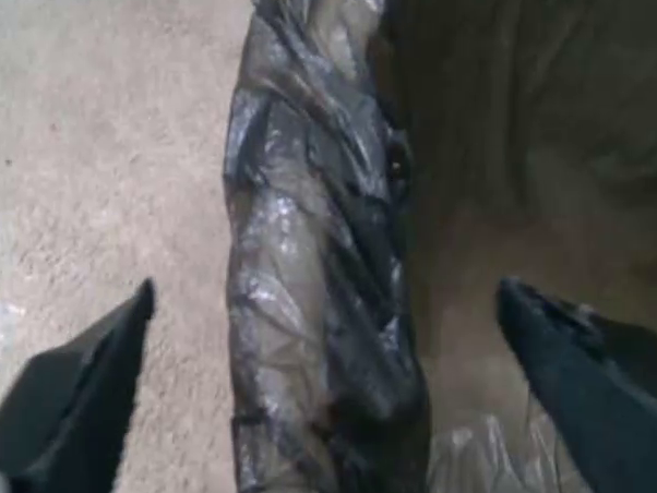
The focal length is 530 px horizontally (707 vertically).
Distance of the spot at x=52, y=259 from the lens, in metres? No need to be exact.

0.38 metres.

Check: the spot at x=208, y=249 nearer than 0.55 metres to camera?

Yep

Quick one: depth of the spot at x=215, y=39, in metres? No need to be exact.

Around 0.47 metres.

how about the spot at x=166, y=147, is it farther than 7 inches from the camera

Yep

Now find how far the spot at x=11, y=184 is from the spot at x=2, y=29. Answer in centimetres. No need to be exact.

Approximately 13 centimetres.

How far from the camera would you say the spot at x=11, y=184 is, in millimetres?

Estimated at 406 millimetres.

